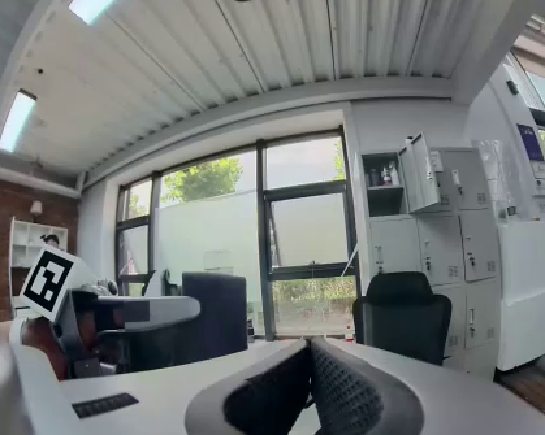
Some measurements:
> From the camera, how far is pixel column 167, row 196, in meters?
Pixel column 167, row 196 sits about 2.815 meters away.
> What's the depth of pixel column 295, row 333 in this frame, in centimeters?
183.9 centimeters.
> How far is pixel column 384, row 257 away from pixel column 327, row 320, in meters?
I get 1.085 meters.
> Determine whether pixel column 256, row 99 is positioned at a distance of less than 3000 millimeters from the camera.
yep
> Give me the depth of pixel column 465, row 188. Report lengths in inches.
It's about 36.4 inches away.
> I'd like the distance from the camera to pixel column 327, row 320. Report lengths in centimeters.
About 175.4 centimeters.
